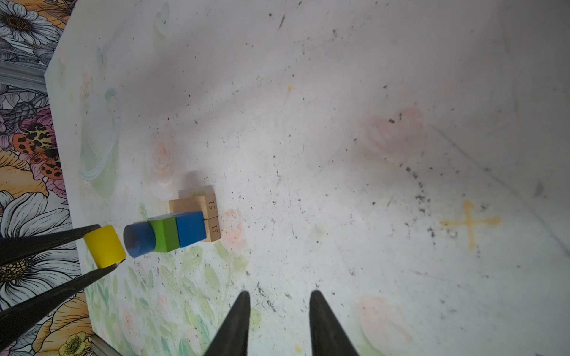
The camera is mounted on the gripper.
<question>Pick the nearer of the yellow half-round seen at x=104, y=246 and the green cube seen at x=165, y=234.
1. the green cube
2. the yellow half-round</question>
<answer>2</answer>
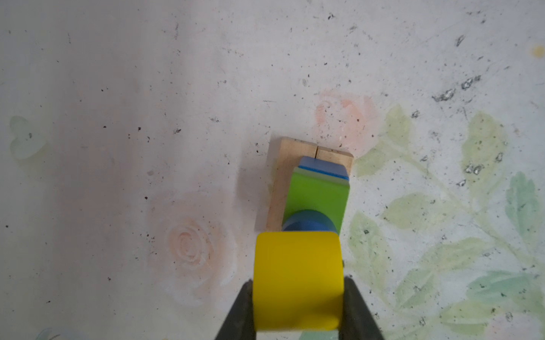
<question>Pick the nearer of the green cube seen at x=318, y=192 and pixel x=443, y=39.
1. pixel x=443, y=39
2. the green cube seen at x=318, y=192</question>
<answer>2</answer>
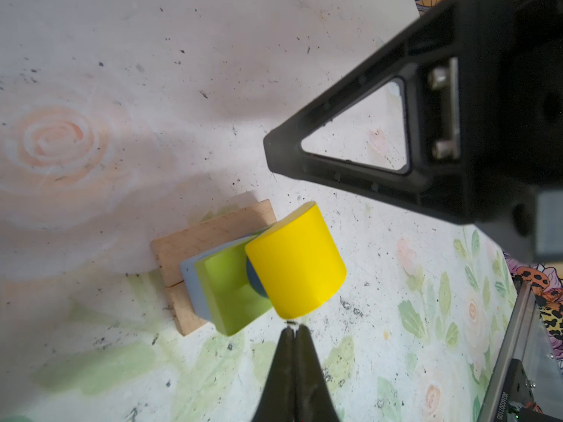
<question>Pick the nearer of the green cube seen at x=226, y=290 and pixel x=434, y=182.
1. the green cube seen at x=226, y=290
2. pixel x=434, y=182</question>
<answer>2</answer>
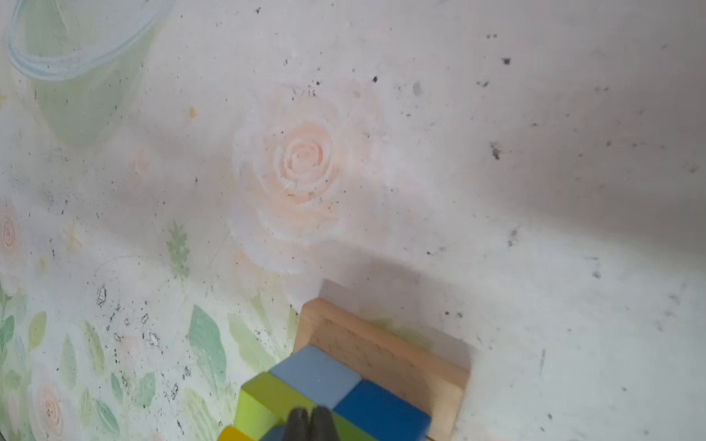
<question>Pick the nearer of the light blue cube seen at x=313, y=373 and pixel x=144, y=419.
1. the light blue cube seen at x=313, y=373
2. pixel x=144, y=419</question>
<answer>1</answer>
